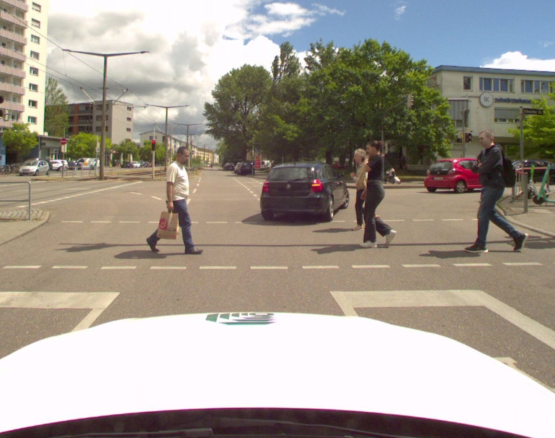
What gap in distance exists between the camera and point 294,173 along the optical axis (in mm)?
11302

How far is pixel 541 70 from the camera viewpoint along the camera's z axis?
42785 mm

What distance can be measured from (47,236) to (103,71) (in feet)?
84.3

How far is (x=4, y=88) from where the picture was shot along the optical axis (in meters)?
58.8

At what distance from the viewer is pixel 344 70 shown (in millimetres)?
35223

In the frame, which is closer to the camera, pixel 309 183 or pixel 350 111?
pixel 309 183

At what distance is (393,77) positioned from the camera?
36.0m

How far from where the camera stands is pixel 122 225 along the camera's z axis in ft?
30.4

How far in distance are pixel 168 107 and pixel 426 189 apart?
158 feet

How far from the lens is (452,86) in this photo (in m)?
40.9

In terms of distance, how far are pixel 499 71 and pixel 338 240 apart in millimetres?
42302

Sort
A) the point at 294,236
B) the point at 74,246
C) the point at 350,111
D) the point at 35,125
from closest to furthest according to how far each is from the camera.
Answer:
1. the point at 74,246
2. the point at 294,236
3. the point at 350,111
4. the point at 35,125

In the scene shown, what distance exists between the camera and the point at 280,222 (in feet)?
32.8

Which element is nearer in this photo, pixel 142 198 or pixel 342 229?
pixel 342 229

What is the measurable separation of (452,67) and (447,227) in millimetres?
36989

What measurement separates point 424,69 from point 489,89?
1066 cm

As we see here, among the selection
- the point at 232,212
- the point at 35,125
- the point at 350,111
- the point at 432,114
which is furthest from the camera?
the point at 35,125

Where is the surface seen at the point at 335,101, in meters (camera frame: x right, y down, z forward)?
(5.09, -10.21, 36.45)

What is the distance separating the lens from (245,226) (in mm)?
9281

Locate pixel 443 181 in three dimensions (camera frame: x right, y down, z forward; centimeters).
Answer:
(670, -158, 1781)

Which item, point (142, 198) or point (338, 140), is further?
point (338, 140)

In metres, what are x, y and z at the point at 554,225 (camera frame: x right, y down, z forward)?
(5.59, 0.06, 9.28)

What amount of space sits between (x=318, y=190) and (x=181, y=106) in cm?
5395
